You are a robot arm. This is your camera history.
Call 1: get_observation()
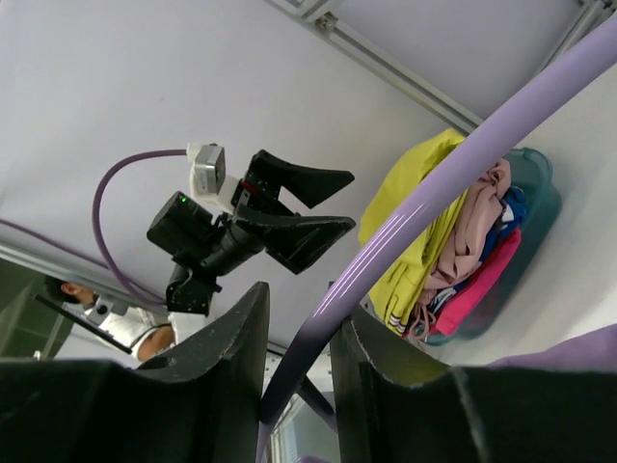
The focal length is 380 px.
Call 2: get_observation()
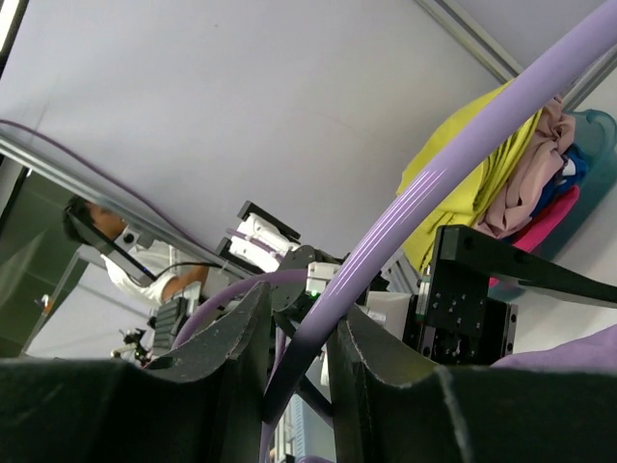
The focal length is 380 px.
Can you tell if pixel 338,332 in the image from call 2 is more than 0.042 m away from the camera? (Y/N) Y
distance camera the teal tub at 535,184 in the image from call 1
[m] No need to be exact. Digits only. 0.57
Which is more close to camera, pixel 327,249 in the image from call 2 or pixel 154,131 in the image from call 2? pixel 154,131 in the image from call 2
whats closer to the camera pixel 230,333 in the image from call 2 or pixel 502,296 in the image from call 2 pixel 230,333 in the image from call 2
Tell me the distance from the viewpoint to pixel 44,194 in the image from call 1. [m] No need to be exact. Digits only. 0.76
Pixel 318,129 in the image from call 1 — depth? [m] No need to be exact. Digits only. 0.77
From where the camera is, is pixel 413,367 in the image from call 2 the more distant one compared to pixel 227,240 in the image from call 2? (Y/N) N
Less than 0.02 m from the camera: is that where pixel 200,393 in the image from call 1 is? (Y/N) N
